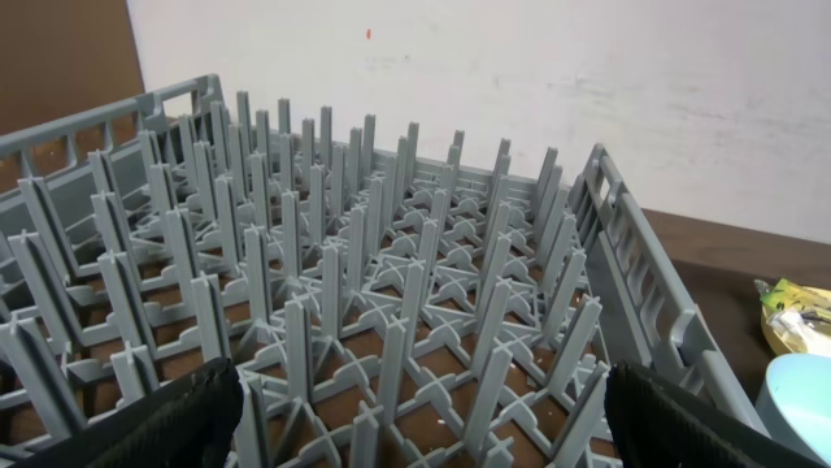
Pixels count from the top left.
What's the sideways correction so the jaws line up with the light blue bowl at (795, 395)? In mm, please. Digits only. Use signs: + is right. 271
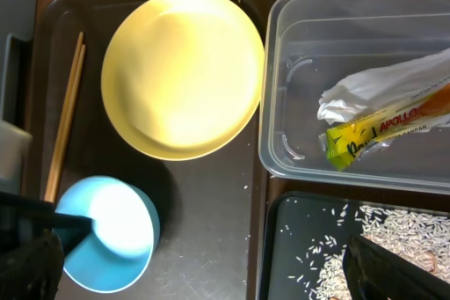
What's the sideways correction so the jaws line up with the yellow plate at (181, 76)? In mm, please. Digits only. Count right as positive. -22
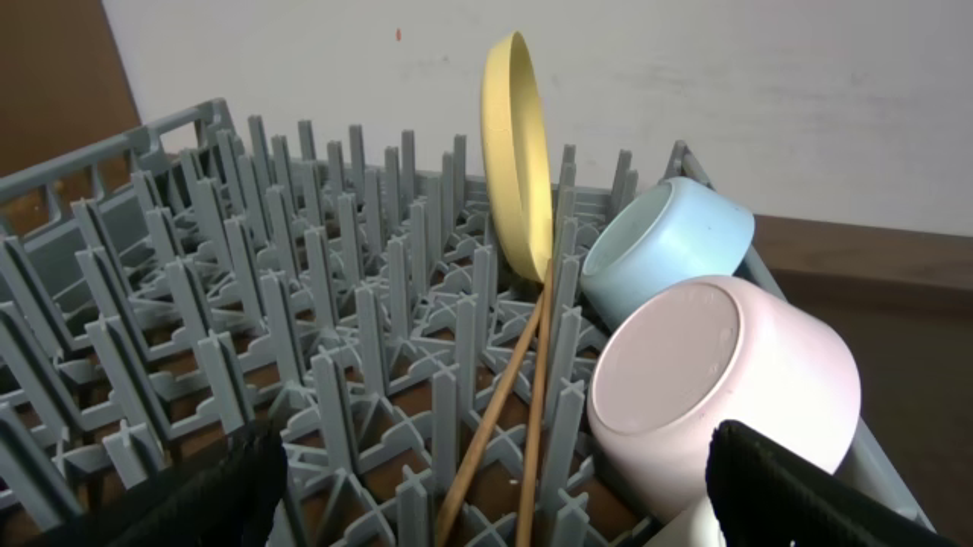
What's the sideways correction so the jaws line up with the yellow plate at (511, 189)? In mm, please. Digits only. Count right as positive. 13
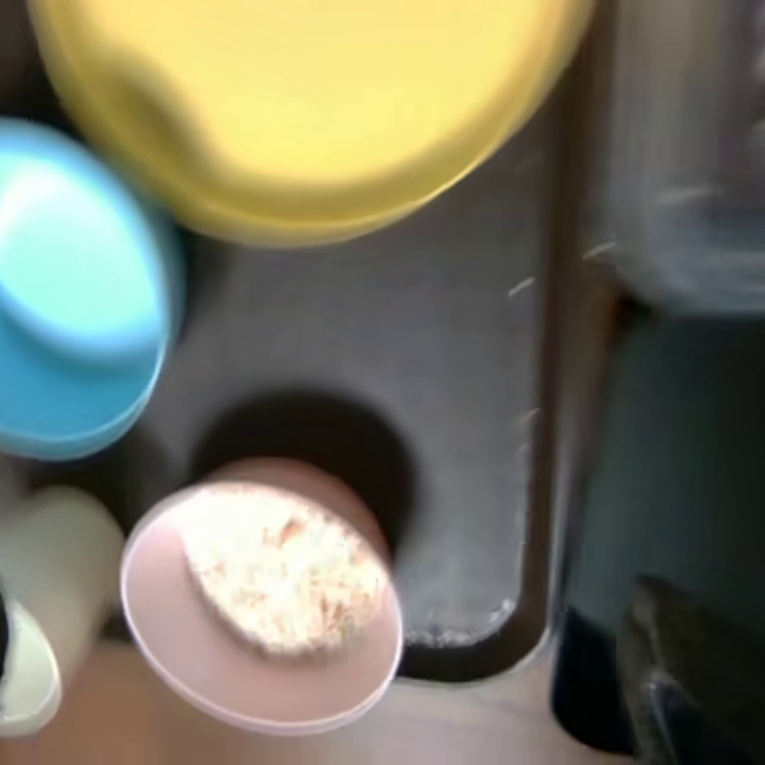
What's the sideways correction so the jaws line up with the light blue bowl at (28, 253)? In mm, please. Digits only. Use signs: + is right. -121
